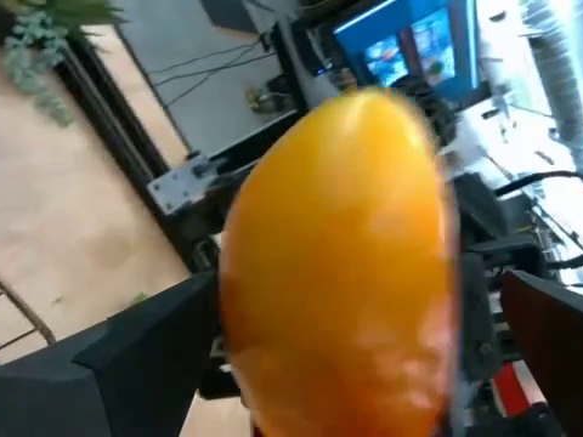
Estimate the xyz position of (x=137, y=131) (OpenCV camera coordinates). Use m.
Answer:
(-0.218, -0.124, 0.578)

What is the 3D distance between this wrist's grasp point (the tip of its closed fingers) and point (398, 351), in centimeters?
2.9

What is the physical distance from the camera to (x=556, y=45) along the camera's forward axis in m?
3.511

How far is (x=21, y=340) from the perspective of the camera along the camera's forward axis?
0.348m

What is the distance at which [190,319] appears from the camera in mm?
91

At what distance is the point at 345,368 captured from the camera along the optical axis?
8.2cm

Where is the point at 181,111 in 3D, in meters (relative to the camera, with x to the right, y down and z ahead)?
(-0.662, -0.651, 2.446)

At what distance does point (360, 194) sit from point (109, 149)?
0.527 meters

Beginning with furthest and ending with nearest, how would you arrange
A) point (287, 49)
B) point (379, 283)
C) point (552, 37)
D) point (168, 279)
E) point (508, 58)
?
point (508, 58), point (552, 37), point (287, 49), point (168, 279), point (379, 283)

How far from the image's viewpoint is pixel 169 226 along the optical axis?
56.8 centimetres

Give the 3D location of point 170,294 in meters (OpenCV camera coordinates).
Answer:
(-0.027, 0.017, 0.091)

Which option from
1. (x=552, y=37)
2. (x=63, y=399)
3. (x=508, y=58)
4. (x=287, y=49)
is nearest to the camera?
(x=63, y=399)

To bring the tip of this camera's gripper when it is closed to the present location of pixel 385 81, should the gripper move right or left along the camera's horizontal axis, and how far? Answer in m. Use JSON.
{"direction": "right", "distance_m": 0.308}

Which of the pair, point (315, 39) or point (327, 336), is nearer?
point (327, 336)

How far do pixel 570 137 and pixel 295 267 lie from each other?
4730 millimetres

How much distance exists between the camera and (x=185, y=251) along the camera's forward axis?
58.1 cm

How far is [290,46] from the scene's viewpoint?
1.190 m

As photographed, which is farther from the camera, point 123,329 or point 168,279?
point 168,279

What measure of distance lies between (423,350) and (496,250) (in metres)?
0.120

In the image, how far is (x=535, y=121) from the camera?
13.432ft

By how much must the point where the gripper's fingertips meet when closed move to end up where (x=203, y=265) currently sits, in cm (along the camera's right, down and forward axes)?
(-14.7, 4.9, 48.4)

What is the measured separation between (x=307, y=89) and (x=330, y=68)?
168mm

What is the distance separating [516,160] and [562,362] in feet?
16.564

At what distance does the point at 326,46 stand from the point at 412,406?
1.246m

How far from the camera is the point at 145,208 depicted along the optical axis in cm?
55.6

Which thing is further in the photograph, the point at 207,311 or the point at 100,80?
the point at 100,80

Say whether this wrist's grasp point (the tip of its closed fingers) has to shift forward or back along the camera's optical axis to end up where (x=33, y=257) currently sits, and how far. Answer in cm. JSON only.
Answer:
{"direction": "forward", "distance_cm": 28.2}
